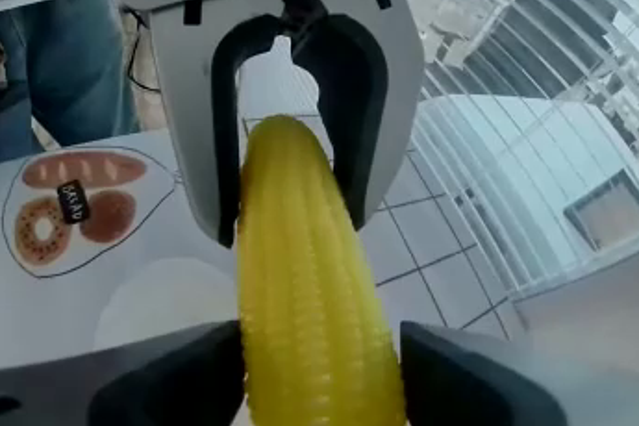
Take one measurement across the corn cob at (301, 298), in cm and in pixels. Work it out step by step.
True span: about 4.6 cm
Edge pixels: (240, 305), (373, 291)
Span in pixels = sqrt((373 - 240)^2 + (305 - 291)^2) = 134 px
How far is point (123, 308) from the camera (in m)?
0.166
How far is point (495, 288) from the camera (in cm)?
26.4
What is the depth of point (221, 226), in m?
0.112
